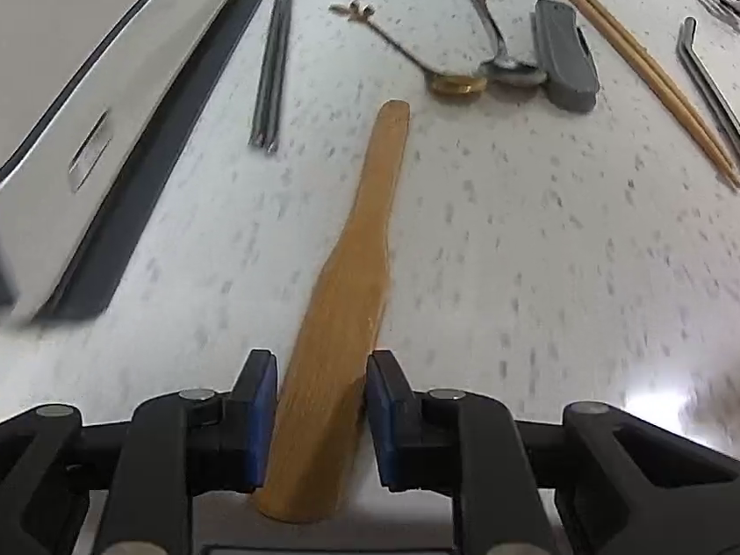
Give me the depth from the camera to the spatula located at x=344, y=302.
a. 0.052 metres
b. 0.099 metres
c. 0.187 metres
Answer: c
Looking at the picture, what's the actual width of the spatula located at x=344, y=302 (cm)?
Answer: 2.2 centimetres
